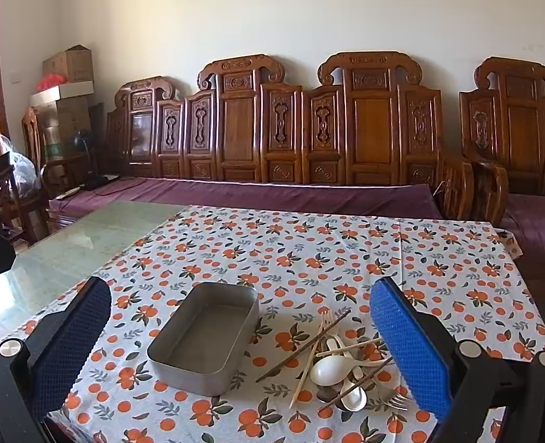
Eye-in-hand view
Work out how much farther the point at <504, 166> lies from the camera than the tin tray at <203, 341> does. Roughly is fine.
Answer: 0.7 m
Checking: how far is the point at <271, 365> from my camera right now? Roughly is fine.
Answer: 0.5 m
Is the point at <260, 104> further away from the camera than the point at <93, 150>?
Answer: no
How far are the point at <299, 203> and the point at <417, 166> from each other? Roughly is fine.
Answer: 0.6 m
